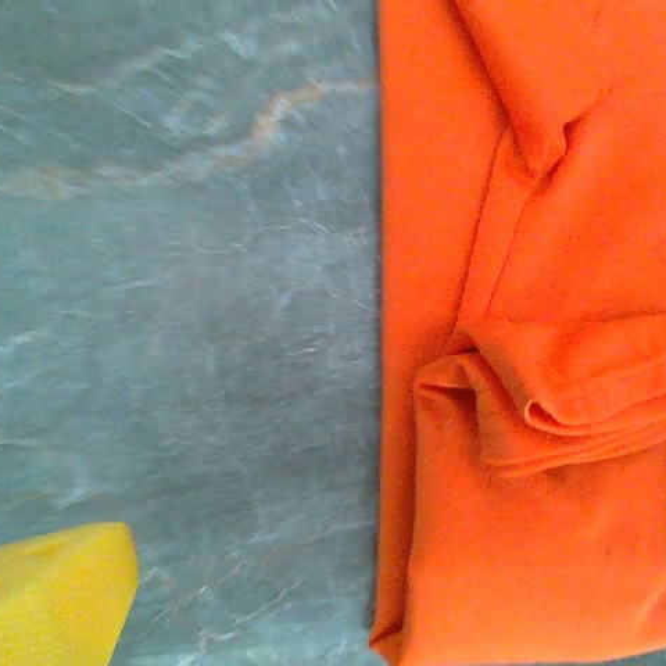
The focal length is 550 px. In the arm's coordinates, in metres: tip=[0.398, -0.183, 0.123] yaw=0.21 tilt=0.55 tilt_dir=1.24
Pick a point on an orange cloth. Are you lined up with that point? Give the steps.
Orange cloth: at (588, 153)
Going straight down, the gripper lands at: (317, 435)
Gap right in the image ≈ 0.103 m
Gap up in the image ≈ 0.105 m
Image right, in the arm's axes = (cos(yaw), sin(yaw)) = (cos(0.21), sin(0.21)) = (0.978, 0.208)
Image up, in the arm's axes = (-sin(yaw), cos(yaw)) = (-0.208, 0.978)
Move = gap right × image right + gap up × image up = 0.103 × (0.978, 0.208) + 0.105 × (-0.208, 0.978) = (0.079, 0.124) m
Goal = tip + move = (0.398, -0.183) + (0.079, 0.124) = (0.477, -0.059) m
Length of the move = √(0.079² + 0.124²) = 0.147 m
Lined up (within 0.02 m)? 0.147 ≥ 0.02, so no
